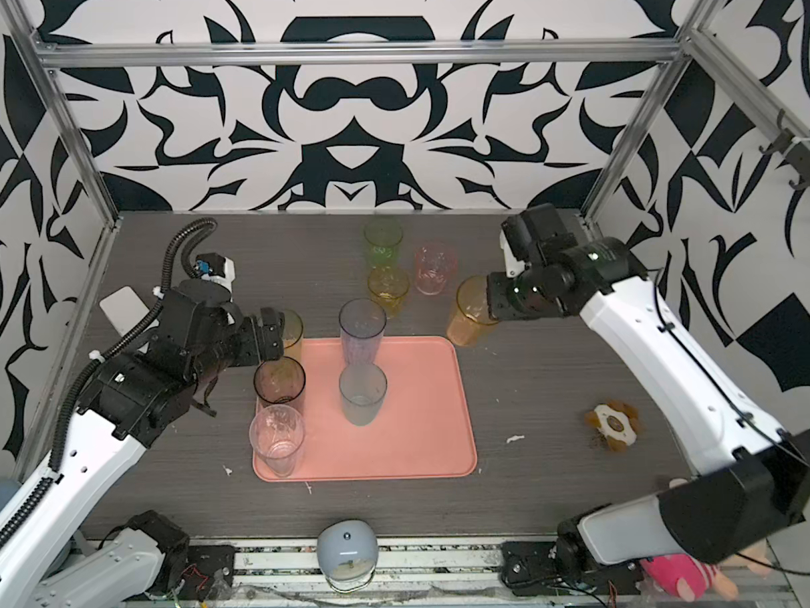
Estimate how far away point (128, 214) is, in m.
1.26
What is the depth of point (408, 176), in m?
1.21
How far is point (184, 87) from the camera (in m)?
1.03
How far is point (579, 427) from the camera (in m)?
0.91
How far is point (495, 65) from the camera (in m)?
1.01
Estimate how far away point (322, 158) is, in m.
1.17
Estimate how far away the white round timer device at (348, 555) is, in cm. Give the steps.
Physical size ~ 8.9 cm
Opposite edges: (316, 555), (379, 555)
Size in pixels = 379 - 316 = 63 px
Focal length ~ 510 px
Distance = focal length * physical size / size in pixels = 510 * 8.9 / 63 = 72.0 cm
